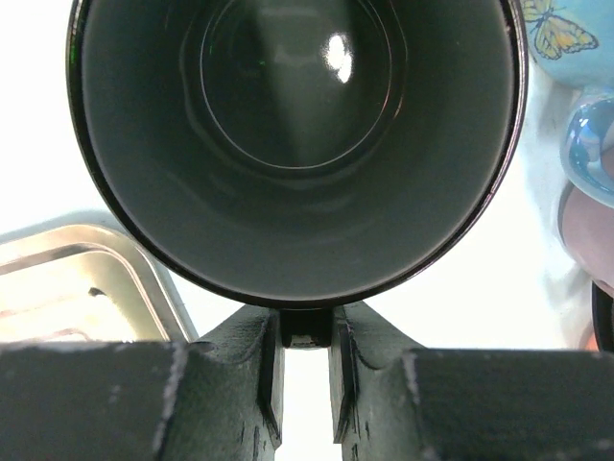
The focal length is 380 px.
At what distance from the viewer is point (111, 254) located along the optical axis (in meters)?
0.208

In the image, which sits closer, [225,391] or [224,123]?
[225,391]

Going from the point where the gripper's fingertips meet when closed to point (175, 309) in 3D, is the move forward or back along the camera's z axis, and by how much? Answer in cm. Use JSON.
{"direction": "forward", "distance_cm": 7.1}

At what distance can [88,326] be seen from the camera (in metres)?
0.228

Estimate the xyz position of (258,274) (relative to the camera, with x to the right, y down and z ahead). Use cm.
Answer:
(-1.4, 1.1, 10.1)

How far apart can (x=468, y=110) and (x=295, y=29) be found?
6.6 centimetres

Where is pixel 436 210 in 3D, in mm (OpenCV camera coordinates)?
(33, -6, 98)

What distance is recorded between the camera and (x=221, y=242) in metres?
0.105

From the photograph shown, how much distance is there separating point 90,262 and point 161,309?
1.87 inches

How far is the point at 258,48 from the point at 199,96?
26 millimetres

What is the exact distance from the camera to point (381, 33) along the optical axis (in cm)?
12.2

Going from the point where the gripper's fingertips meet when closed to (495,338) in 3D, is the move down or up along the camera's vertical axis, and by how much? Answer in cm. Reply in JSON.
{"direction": "down", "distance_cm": 4.9}

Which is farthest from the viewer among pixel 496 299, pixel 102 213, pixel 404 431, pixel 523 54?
pixel 496 299

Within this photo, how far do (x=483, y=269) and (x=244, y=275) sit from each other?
0.545 ft

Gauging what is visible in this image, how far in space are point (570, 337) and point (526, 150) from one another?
12.9 centimetres

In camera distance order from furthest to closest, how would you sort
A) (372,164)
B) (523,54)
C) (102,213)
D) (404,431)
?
(102,213) > (372,164) > (523,54) > (404,431)

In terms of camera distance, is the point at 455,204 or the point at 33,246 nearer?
the point at 455,204

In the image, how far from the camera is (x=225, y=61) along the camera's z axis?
0.127m

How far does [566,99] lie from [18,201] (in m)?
0.287

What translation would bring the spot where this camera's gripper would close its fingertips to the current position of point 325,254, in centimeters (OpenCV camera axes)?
(0.5, -1.1, -4.2)

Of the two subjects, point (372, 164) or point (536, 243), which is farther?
point (536, 243)

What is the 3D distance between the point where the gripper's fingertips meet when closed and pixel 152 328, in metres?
0.128

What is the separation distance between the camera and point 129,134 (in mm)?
96

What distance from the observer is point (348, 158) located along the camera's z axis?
0.133 metres

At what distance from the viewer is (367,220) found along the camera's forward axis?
0.370ft

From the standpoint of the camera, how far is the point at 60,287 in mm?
218

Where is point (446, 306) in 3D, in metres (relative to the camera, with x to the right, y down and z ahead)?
(0.081, 0.044, 0.225)
